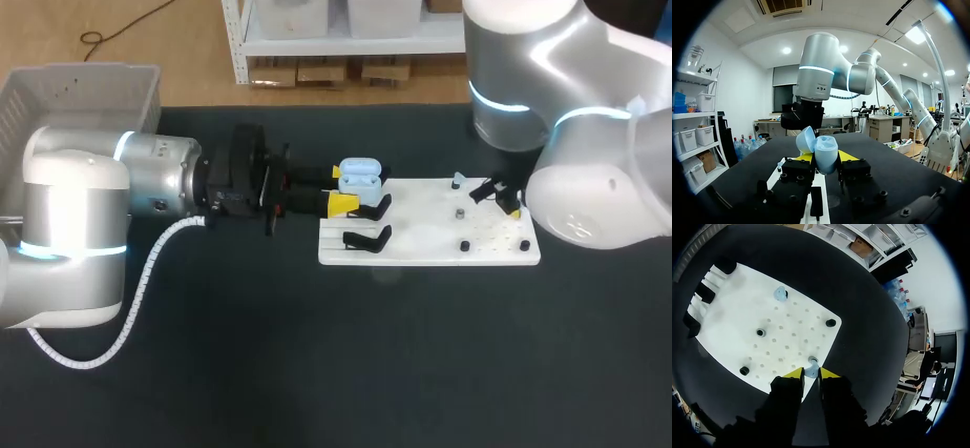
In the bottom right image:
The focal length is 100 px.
**Question:** Check which of the point at (877, 303) and the board located at (732, 308) is farther from the camera. Answer in a sentence.
**Answer:** In terms of distance to the camera, between the point at (877, 303) and the board located at (732, 308) the larger belongs to the point at (877, 303).

**Question:** Check which of the point at (859, 268) and the point at (765, 387) is farther from the camera. Answer in a sentence.
**Answer:** In terms of distance to the camera, between the point at (859, 268) and the point at (765, 387) the larger belongs to the point at (859, 268).

**Question:** What's the spatial distance between the point at (760, 302) and the board located at (732, 308), in inches? No need to be exact. Answer in a sentence.
**Answer:** The board located at (732, 308) lies at a distance from the point at (760, 302) of about 2 inches.

**Question:** How far off is the point at (748, 293) from whoever took this picture, in inches? No need to be exact. Answer in a sentence.
**Answer:** Relative to the camera, the point at (748, 293) sits at a depth of 4 inches.

**Question:** Is the point at (831, 319) less than 2 inches out from the lens?
**Answer:** nope

**Question:** Would you say the point at (733, 302) lies more than 10 inches from where the camera is?
**Answer:** nope

